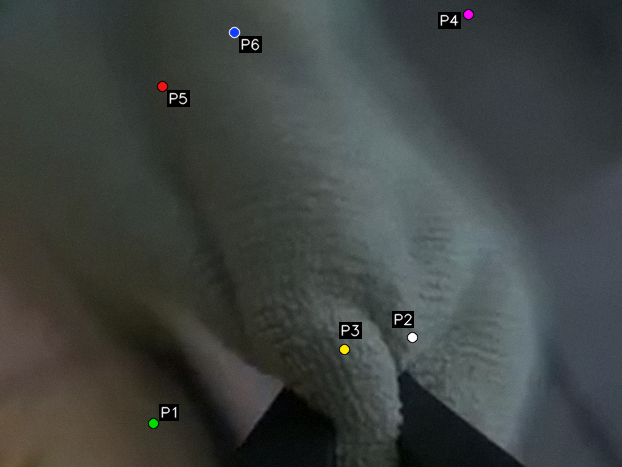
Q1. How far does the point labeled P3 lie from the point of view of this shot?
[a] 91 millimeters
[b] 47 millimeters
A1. [a] 91 millimeters

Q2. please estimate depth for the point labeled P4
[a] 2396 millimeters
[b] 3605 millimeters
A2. [a] 2396 millimeters

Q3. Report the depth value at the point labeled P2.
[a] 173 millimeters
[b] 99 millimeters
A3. [b] 99 millimeters

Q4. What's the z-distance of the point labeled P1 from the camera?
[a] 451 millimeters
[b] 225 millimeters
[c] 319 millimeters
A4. [c] 319 millimeters

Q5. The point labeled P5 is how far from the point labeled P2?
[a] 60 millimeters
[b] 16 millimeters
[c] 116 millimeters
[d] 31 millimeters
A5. [a] 60 millimeters

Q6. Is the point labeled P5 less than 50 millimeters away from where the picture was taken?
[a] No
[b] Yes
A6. [a] No

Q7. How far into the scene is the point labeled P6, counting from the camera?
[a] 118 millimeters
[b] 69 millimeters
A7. [a] 118 millimeters

